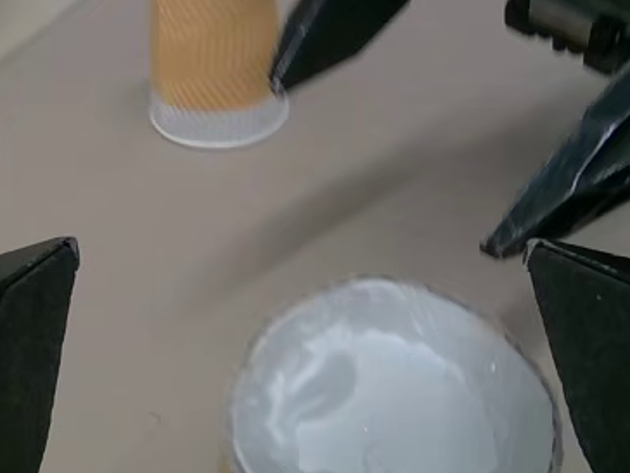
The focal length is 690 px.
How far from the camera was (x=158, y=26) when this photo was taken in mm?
281

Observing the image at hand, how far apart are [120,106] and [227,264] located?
0.416 ft

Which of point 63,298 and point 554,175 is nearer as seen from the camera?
point 63,298

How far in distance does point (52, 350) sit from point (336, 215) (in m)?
0.181

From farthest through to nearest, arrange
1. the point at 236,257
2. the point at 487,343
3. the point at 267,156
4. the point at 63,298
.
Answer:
the point at 267,156 → the point at 236,257 → the point at 487,343 → the point at 63,298

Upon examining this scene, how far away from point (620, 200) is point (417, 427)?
58mm

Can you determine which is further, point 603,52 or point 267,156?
point 267,156

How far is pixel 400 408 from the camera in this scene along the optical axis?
0.109 meters

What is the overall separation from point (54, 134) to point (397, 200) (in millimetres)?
158

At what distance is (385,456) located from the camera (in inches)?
3.99

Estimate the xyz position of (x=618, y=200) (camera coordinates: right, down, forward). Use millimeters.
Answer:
(54, -7, 129)

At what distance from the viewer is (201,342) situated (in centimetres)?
21.5

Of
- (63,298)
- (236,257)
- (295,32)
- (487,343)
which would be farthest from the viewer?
(236,257)

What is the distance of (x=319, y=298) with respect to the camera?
0.124 metres

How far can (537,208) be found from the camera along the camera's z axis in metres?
0.127

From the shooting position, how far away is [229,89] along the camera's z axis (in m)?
0.287

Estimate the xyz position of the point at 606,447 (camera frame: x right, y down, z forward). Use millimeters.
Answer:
(36, 26, 89)

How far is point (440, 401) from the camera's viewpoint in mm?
110

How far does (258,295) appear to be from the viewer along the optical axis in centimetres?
23.1

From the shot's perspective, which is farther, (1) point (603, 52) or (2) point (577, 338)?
(1) point (603, 52)

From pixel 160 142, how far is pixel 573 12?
0.186 metres

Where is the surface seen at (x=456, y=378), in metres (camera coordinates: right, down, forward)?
(0.022, 0.023, 0.114)

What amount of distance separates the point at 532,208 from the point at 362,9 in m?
0.077
